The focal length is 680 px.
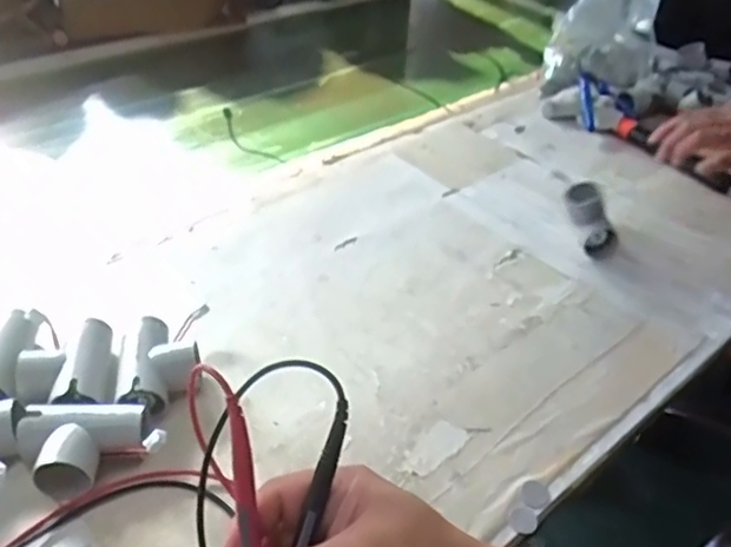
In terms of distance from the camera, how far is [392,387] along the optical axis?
1.629 feet

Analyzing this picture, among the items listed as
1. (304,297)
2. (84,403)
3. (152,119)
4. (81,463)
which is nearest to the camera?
(81,463)

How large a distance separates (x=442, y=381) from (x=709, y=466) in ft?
3.338

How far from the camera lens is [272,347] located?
0.525 metres

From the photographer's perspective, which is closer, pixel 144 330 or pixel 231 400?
pixel 231 400

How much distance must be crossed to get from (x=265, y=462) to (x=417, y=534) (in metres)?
0.158

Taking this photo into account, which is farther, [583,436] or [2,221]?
[2,221]

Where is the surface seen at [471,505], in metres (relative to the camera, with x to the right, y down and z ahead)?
(0.067, 0.146, 0.426)

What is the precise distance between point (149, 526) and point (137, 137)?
20.77 inches

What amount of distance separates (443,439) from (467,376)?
0.202 feet

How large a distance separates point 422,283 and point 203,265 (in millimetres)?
195

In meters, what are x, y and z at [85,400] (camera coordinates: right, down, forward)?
(-0.185, 0.084, 0.446)

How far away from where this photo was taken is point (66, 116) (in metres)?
0.826

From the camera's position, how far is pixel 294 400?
18.85 inches

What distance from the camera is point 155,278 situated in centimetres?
58.2

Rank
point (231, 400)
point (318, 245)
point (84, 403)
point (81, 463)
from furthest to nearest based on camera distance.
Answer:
point (318, 245) → point (84, 403) → point (81, 463) → point (231, 400)

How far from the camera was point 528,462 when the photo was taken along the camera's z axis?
1.489 feet

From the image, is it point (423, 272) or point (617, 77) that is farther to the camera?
point (617, 77)

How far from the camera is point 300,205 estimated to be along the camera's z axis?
0.683 m

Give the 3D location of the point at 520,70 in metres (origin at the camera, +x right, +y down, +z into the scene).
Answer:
(0.235, -0.309, 1.025)

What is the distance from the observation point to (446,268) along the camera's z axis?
60.4 centimetres

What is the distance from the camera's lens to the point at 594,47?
2.941ft

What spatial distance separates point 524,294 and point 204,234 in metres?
0.301
